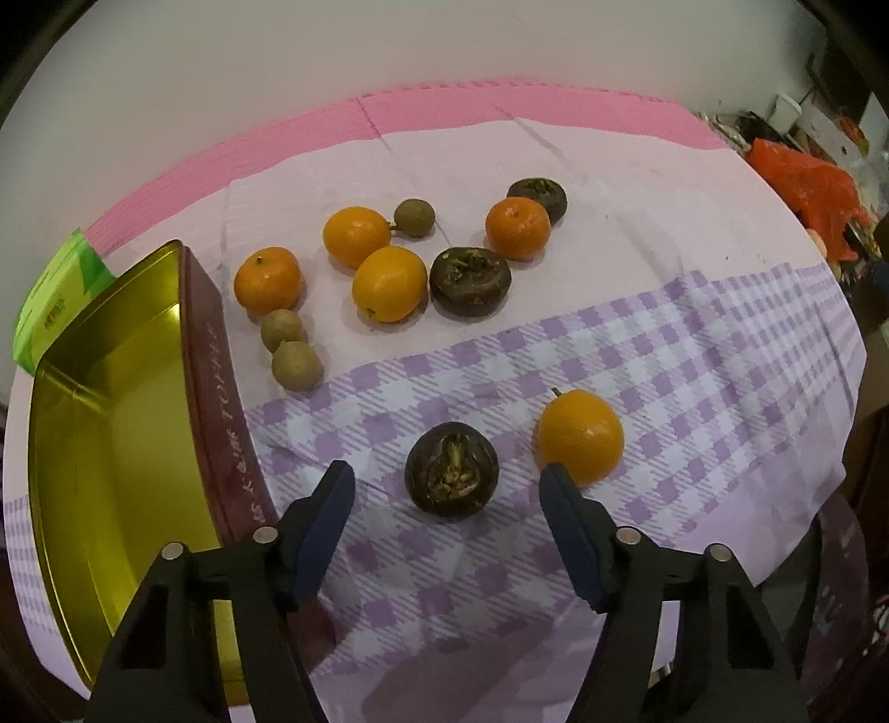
distance camera to the dark brown round fruit at column 452, row 470 (mm): 124
the dark brown round fruit at column 452, row 470 breadth (mm): 36
